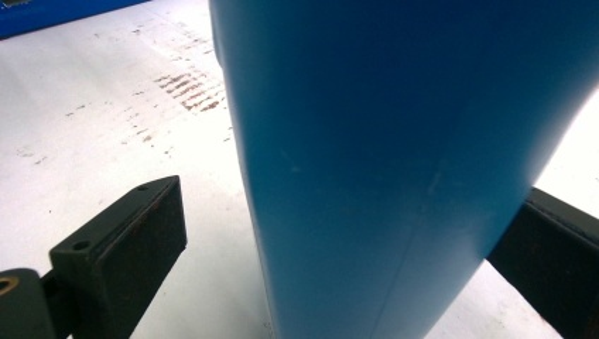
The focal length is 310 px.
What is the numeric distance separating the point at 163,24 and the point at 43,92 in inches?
6.08

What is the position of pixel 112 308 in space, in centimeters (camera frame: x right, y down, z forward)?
(-3.7, 2.8, 6.1)

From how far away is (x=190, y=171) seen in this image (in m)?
0.199

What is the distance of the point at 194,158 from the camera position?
0.207 meters

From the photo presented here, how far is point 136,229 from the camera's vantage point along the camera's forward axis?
0.068 metres

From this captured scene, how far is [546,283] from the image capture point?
69mm

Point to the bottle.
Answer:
(396, 161)

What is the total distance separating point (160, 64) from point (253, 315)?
25.4 cm

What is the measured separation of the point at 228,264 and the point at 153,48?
262 millimetres

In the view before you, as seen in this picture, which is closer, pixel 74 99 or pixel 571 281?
pixel 571 281

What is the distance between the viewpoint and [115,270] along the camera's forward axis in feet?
0.202

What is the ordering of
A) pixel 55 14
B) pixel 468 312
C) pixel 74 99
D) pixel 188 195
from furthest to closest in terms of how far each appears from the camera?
pixel 55 14 → pixel 74 99 → pixel 188 195 → pixel 468 312

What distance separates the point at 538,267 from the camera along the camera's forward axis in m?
0.070

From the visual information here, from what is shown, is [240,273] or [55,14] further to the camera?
[55,14]

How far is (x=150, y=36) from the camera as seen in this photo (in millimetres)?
336

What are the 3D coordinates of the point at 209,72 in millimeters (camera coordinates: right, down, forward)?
(-82, -89, 283)

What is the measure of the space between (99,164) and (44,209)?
0.040 meters

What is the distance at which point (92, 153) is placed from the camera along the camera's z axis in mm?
210
